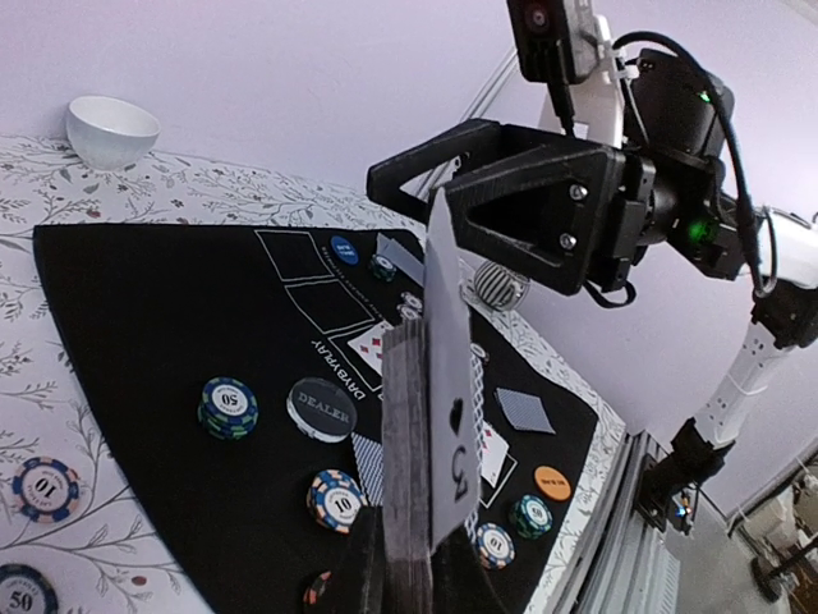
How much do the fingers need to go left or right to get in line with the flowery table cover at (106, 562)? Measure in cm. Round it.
16 to the left
